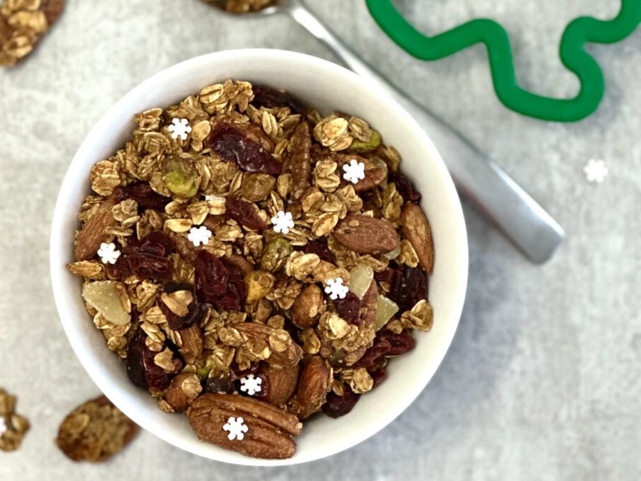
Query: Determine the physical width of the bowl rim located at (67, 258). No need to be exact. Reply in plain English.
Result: 12 centimeters wide.
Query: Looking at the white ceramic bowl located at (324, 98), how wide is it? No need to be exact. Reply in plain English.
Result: About 12 centimeters, judging by the image.
